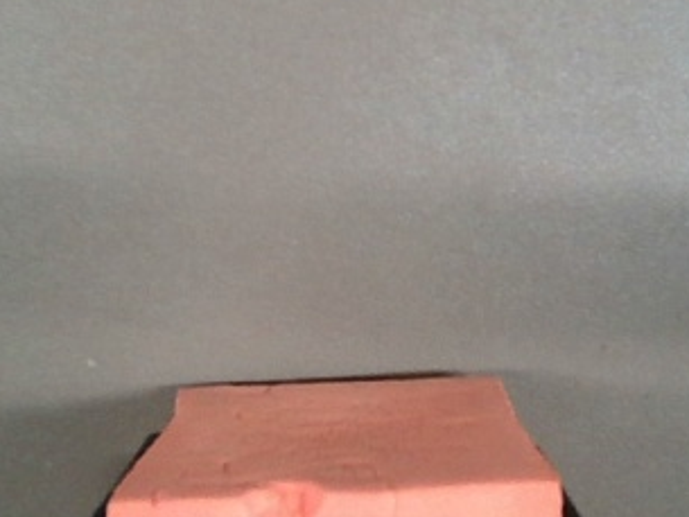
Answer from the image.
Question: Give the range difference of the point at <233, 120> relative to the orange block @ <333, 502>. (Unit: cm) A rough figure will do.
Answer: 5

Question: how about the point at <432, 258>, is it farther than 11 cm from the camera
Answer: Yep

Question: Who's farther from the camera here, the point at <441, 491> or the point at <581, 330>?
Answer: point at <581, 330>

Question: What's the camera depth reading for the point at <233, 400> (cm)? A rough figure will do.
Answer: 16

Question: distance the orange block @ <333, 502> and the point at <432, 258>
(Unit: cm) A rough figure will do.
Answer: 7

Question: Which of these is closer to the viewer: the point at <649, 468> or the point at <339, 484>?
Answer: point at <339, 484>

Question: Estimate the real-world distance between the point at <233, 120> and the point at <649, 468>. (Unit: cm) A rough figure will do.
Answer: 11

